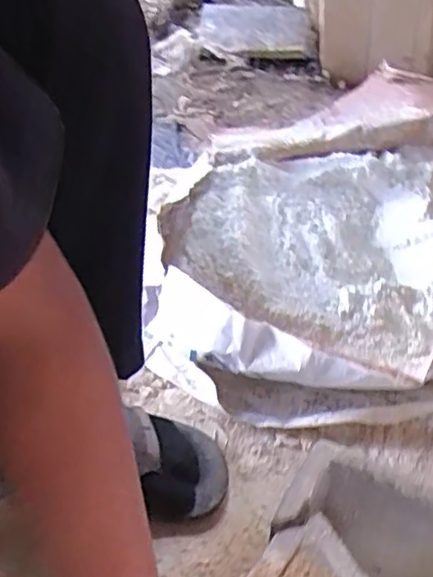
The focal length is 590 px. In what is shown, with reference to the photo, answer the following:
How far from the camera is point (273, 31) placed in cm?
139.3

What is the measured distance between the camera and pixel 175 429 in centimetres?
63.1

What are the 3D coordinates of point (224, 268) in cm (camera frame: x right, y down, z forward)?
(1.5, -2.0, 76.1)

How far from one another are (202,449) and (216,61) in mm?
960

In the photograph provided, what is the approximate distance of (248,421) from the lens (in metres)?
0.652

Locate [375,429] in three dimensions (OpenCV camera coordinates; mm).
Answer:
(176, 156, 621)

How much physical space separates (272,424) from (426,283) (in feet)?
0.995

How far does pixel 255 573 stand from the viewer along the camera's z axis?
420 mm

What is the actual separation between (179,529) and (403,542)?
216 millimetres

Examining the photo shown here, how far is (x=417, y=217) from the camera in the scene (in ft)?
2.925

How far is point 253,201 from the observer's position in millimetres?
885

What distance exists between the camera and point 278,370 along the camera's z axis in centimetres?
61.3

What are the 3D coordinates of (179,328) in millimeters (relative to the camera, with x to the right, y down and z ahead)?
(-36, 48, 672)

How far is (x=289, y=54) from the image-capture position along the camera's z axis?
1.328m

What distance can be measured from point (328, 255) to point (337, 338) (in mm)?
150

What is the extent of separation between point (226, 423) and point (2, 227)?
0.417 m

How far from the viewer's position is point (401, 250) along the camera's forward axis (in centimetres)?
84.8
